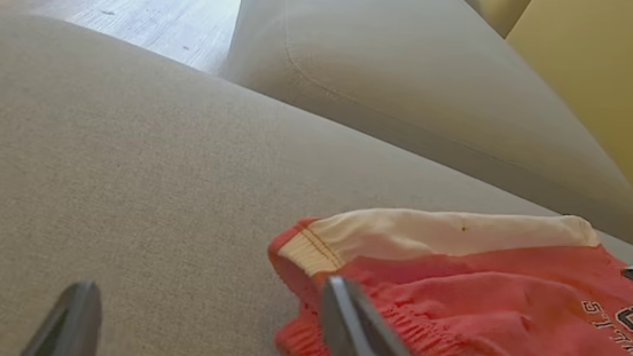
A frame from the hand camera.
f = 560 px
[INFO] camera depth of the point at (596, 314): 353 millimeters
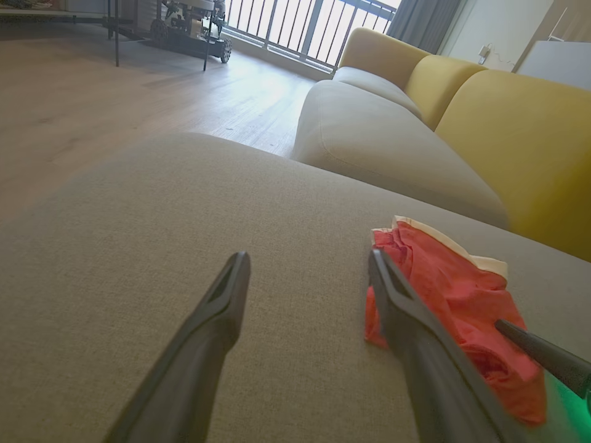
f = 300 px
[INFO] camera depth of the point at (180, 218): 293 millimeters
